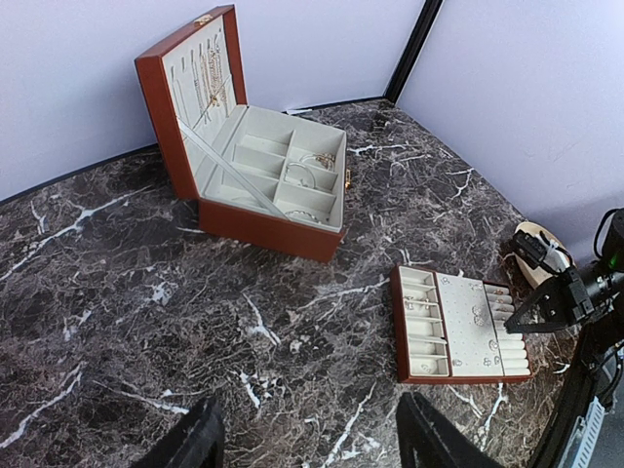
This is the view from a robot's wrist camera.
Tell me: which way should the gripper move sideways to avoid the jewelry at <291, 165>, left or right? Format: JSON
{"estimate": "right"}
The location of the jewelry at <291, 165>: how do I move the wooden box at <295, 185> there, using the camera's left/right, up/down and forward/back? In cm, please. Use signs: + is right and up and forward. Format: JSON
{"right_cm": -1, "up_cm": 4, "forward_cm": 4}
